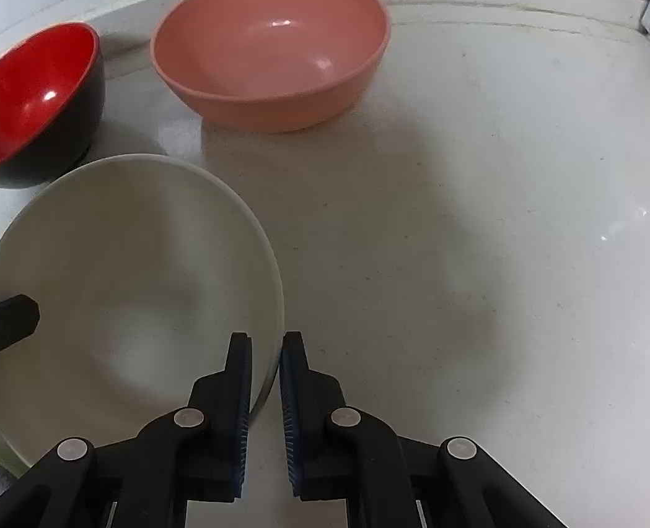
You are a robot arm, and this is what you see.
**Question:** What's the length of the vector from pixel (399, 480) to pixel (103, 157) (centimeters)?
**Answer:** That's roughly 22.4 cm.

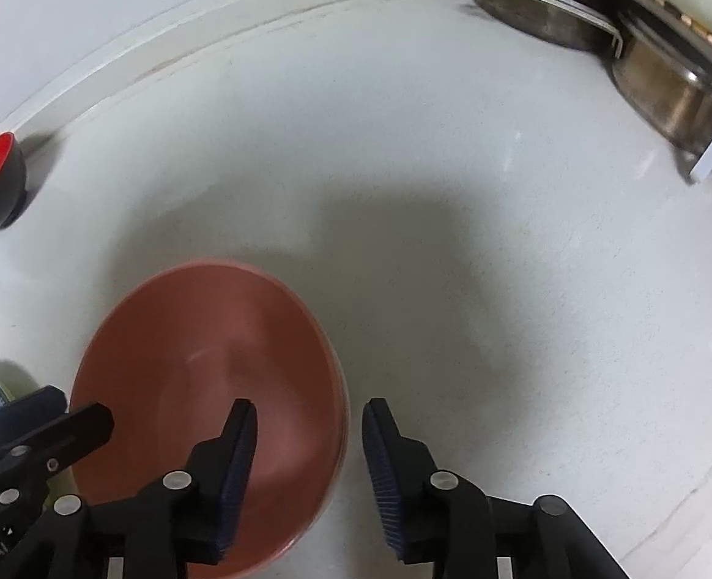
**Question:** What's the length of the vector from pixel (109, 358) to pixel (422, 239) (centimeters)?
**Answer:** That's roughly 17.4 cm.

